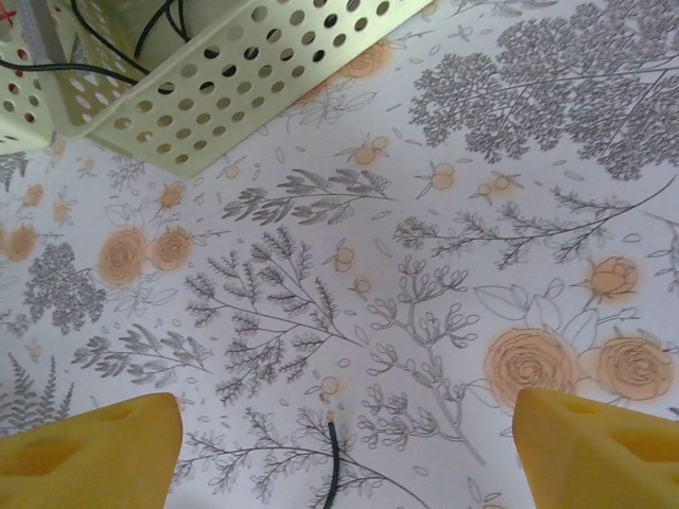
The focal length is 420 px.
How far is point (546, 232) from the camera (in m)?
0.199
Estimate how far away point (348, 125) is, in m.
0.249
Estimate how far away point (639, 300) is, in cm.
18.0
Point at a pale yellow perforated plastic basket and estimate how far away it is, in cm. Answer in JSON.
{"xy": [258, 53], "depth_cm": 21.5}
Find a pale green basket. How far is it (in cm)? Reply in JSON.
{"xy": [27, 127], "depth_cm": 31.4}
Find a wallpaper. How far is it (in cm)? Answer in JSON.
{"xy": [444, 235], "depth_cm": 21.5}
